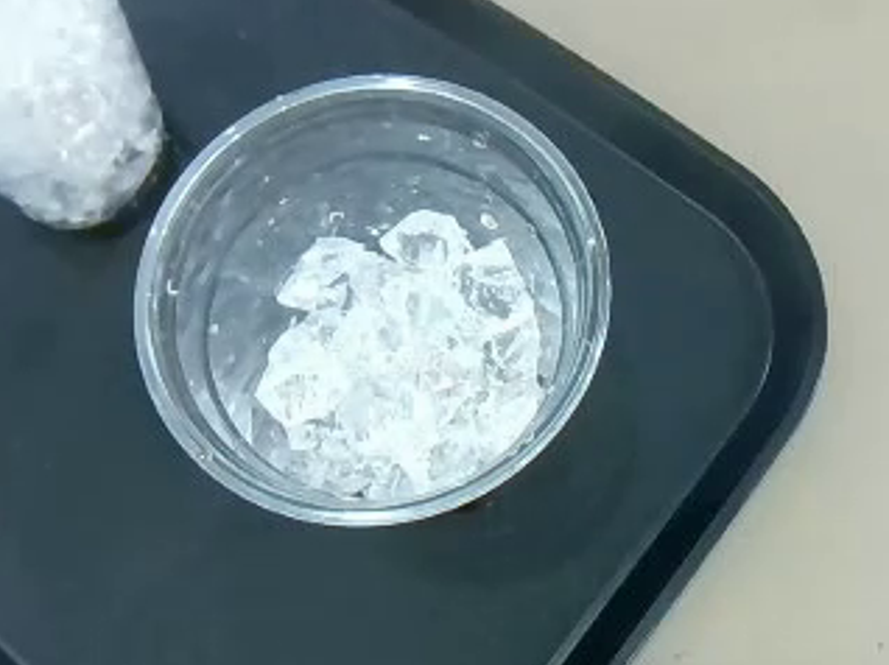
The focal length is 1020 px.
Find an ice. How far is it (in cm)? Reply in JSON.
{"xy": [398, 386], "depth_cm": 29.2}
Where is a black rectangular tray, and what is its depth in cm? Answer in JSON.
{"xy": [205, 652], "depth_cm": 28.0}
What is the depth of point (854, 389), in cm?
28.8
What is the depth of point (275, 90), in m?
0.311
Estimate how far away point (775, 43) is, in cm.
31.0
